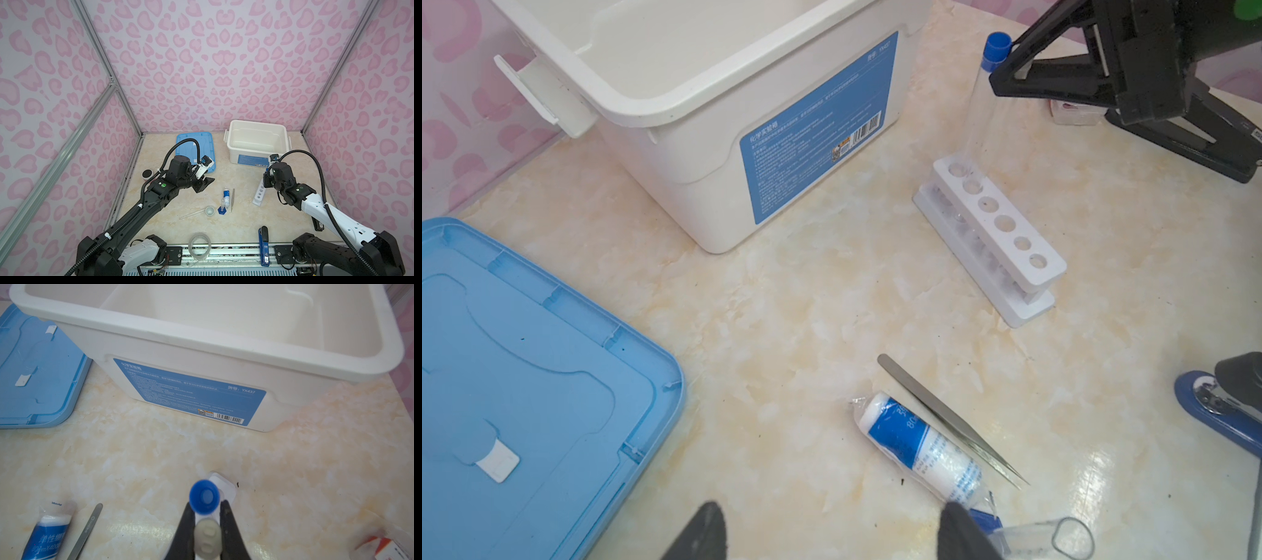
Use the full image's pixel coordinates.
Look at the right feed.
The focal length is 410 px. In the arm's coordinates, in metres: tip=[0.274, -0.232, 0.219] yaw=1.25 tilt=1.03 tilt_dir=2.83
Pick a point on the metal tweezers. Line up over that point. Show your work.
Metal tweezers: pixel (948, 417)
Going straight down, the gripper lands at: (829, 552)
Error right in the picture ≈ 0.090 m
Error up in the picture ≈ 0.081 m
Picture right, in the arm's axes = (cos(yaw), sin(yaw)) = (cos(1.25), sin(1.25)) = (0.315, 0.949)
Picture up, in the arm's axes = (-sin(yaw), cos(yaw)) = (-0.949, 0.315)
Move = error right × picture right + error up × picture up = 0.090 × (0.315, 0.949) + 0.081 × (-0.949, 0.315) = (-0.049, 0.111) m
Goal = tip + move = (0.274, -0.232) + (-0.049, 0.111) = (0.225, -0.121) m
Distance to move = √((-0.049)² + 0.111²) = 0.121 m
Lined up already (within 0.02 m)? 0.121 ≥ 0.02, so no
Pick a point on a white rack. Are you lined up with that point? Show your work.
White rack: pixel (999, 235)
Going straight down, the gripper lands at: (829, 552)
Error right in the picture ≈ 0.142 m
Error up in the picture ≈ 0.206 m
Picture right, in the arm's axes = (cos(yaw), sin(yaw)) = (cos(1.25), sin(1.25)) = (0.315, 0.949)
Picture up, in the arm's axes = (-sin(yaw), cos(yaw)) = (-0.949, 0.315)
Move = error right × picture right + error up × picture up = 0.142 × (0.315, 0.949) + 0.206 × (-0.949, 0.315) = (-0.151, 0.200) m
Goal = tip + move = (0.274, -0.232) + (-0.151, 0.200) = (0.123, -0.032) m
Distance to move = √((-0.151)² + 0.200²) = 0.251 m
Lined up (within 0.02 m)? 0.251 ≥ 0.02, so no
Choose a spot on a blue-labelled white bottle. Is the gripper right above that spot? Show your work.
Blue-labelled white bottle: pixel (923, 444)
Going straight down, the gripper lands at: (829, 552)
Error right in the picture ≈ 0.063 m
Error up in the picture ≈ 0.057 m
Picture right, in the arm's axes = (cos(yaw), sin(yaw)) = (cos(1.25), sin(1.25)) = (0.315, 0.949)
Picture up, in the arm's axes = (-sin(yaw), cos(yaw)) = (-0.949, 0.315)
Move = error right × picture right + error up × picture up = 0.063 × (0.315, 0.949) + 0.057 × (-0.949, 0.315) = (-0.034, 0.078) m
Goal = tip + move = (0.274, -0.232) + (-0.034, 0.078) = (0.240, -0.154) m
Distance to move = √((-0.034)² + 0.078²) = 0.085 m
Lined up (within 0.02 m)? 0.085 ≥ 0.02, so no
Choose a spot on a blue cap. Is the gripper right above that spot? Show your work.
Blue cap: pixel (997, 47)
Going straight down, the gripper lands at: (829, 552)
Error right in the picture ≈ 0.115 m
Error up in the picture ≈ 0.260 m
Picture right, in the arm's axes = (cos(yaw), sin(yaw)) = (cos(1.25), sin(1.25)) = (0.315, 0.949)
Picture up, in the arm's axes = (-sin(yaw), cos(yaw)) = (-0.949, 0.315)
Move = error right × picture right + error up × picture up = 0.115 × (0.315, 0.949) + 0.260 × (-0.949, 0.315) = (-0.211, 0.191) m
Goal = tip + move = (0.274, -0.232) + (-0.211, 0.191) = (0.063, -0.041) m
Distance to move = √((-0.211)² + 0.191²) = 0.285 m
Lined up (within 0.02 m)? 0.285 ≥ 0.02, so no
